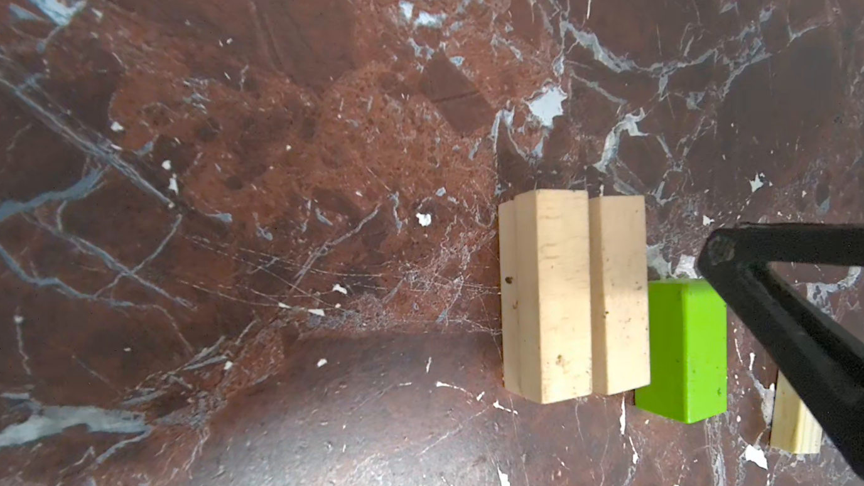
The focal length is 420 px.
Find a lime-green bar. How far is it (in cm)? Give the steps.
Location: (687, 310)
Edges: (680, 420), (684, 279)
Size in the image = √((684 − 680)² + (420 − 279)²) = 141 px
Physical size ≈ 6.1 cm
Depth = focal length × physical size / size in the image = 420 × 6.1 / 141 = 18.2 cm
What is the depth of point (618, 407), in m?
0.22
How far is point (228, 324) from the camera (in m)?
0.14
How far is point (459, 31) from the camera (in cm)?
17.0
